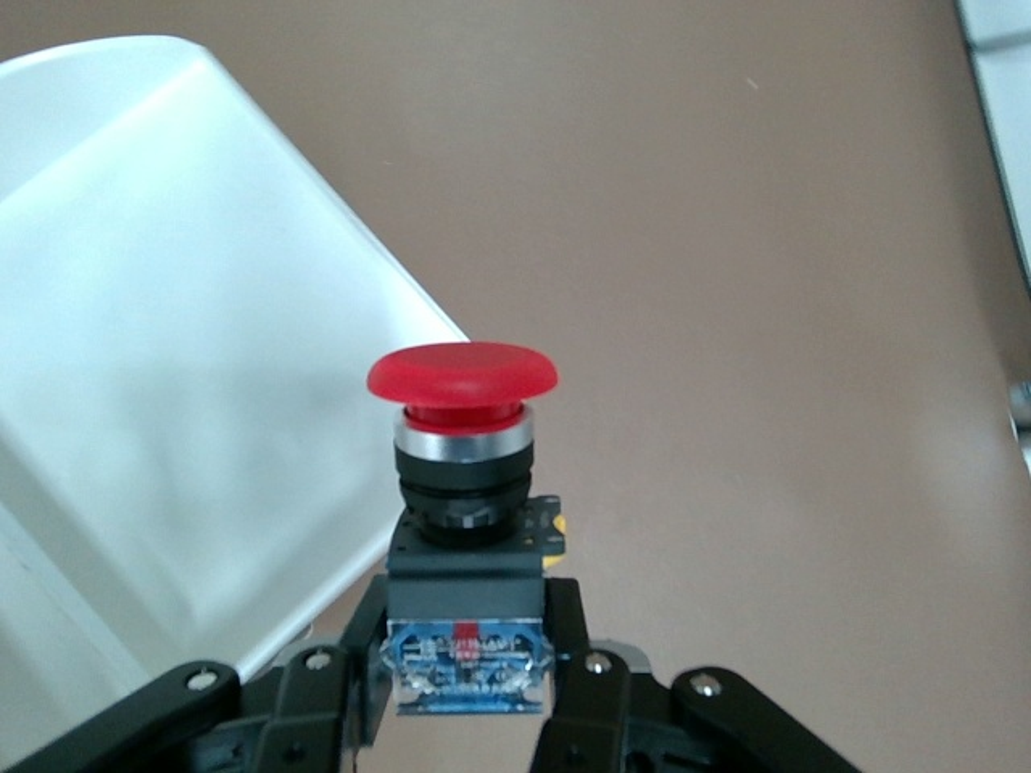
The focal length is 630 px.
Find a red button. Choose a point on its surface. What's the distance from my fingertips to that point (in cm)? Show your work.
Where the fingertips would meet: pixel (478, 615), depth: about 16.4 cm
Red button: pixel (471, 387), depth: about 11.7 cm
Ahead = object depth - fingertip depth = 11.7 - 16.4 = -4.7 cm
Right of the fingertips: about 0.2 cm
Down from the fingertips: about -6.0 cm
Straight-line distance = sqrt(ahead^2 + right^2 + down^2) = sqrt((-4.7)^2 + 0.2^2 + (-6.0)^2) = 7.6 cm
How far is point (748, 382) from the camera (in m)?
0.475
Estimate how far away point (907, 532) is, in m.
0.474
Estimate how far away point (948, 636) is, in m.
0.469
